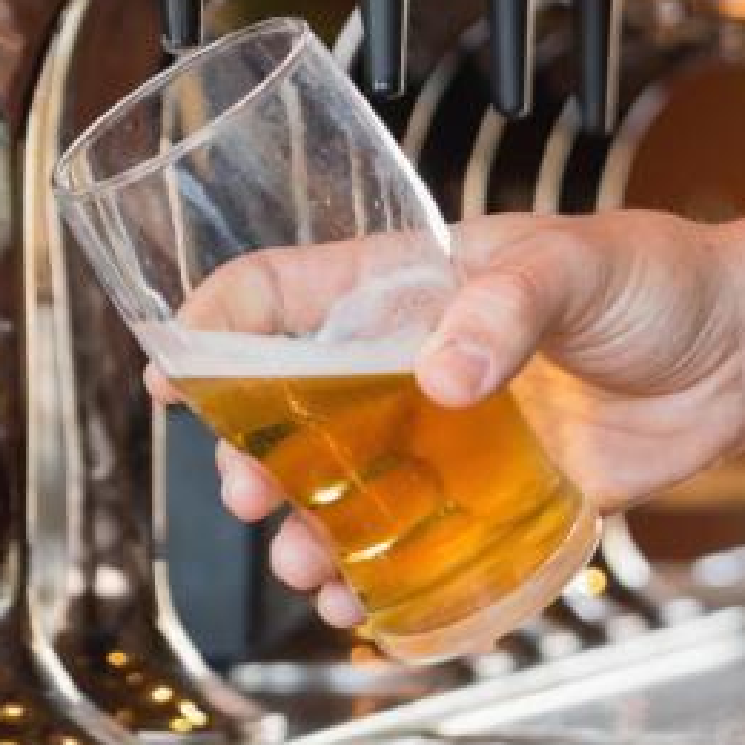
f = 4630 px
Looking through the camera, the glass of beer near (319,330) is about 98.6 cm away.
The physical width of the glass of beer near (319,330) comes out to 6.4 cm.
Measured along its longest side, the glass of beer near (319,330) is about 14.3 cm.
